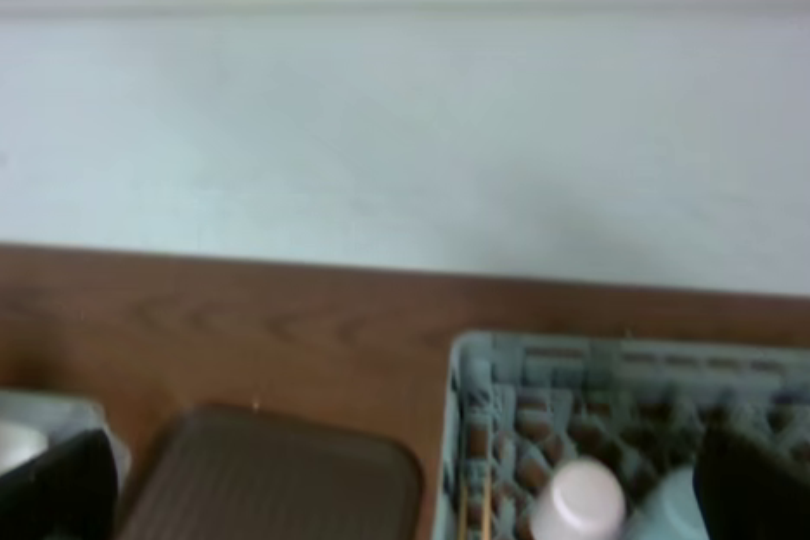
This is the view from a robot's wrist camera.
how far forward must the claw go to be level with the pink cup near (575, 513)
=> 25.2 cm along the approach axis.
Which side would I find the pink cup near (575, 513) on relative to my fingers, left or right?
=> The answer is right.
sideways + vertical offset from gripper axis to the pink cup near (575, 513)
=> Move 12.9 cm right and 28.8 cm down.
